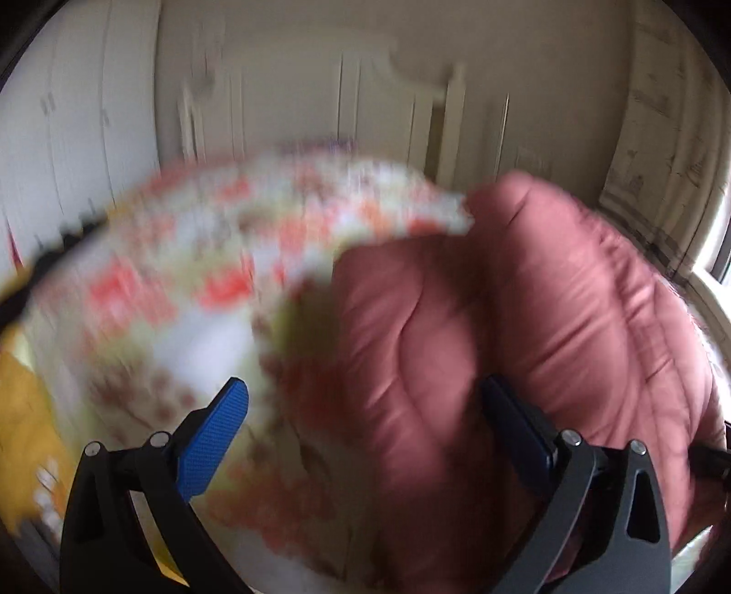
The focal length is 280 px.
Distance of the floral bed near (x=191, y=256) from camera < 4.2 in? -> No.
Estimate the distance between the camera and the point at (x=450, y=266). No need to be exact. -> Approximately 6 in.
farther from camera: the point at (x=516, y=498) or the point at (x=372, y=90)? -> The point at (x=372, y=90).
What's the distance from my viewpoint to the point at (x=292, y=71)? No need to be exact. -> Approximately 39 in.
Could you figure out which of the point at (x=289, y=429) and the point at (x=416, y=214) is farther away? -> The point at (x=416, y=214).
Say how far the floral bed near (x=191, y=256) is from the point at (x=418, y=325). No need to be exact. -> Approximately 9 in.
